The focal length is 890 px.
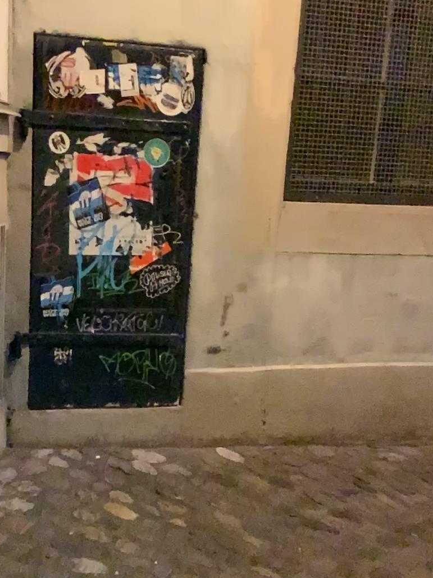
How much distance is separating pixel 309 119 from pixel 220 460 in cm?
130

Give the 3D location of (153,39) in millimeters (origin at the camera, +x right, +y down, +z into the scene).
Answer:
(-215, -839, 3064)

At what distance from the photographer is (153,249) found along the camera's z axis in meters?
3.16

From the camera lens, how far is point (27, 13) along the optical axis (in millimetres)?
2898

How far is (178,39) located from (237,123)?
0.35 meters

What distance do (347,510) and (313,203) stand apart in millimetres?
1171

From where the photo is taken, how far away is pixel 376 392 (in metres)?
3.58

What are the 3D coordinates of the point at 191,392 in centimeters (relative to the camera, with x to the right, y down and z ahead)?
(-9, 39, 330)

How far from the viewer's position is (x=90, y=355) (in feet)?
10.3

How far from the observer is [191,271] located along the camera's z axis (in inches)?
127

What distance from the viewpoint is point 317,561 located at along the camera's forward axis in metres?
2.54

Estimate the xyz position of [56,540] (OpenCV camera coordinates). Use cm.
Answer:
(-46, 72, 248)

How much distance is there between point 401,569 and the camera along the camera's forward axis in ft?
8.31

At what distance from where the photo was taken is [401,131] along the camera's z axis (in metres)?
3.57

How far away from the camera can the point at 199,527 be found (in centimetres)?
268
